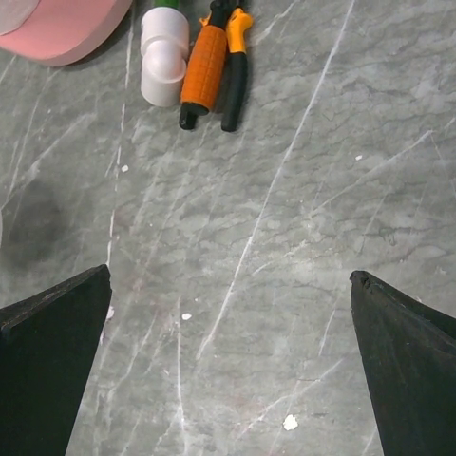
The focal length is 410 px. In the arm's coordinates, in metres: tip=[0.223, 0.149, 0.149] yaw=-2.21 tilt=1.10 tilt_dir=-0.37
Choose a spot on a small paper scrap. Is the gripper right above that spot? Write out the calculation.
Small paper scrap: at (290, 423)
Going straight down, the gripper lands at: (333, 286)
Error right in the image ≈ -0.033 m
Error up in the image ≈ -0.090 m
Image right, in the arm's axes = (cos(yaw), sin(yaw)) = (cos(-2.21), sin(-2.21)) = (-0.597, -0.803)
Image up, in the arm's axes = (-sin(yaw), cos(yaw)) = (0.803, -0.597)
Move = error right · image right + error up · image up = -0.033 · (-0.597, -0.803) + (-0.090) · (0.803, -0.597) = (-0.053, 0.080) m
Target = tip + move = (0.223, 0.149) + (-0.053, 0.080) = (0.170, 0.229) m
Distance to move = √((-0.053)² + 0.080²) = 0.096 m
Lined up (within 0.02 m)? 0.096 ≥ 0.02, so no
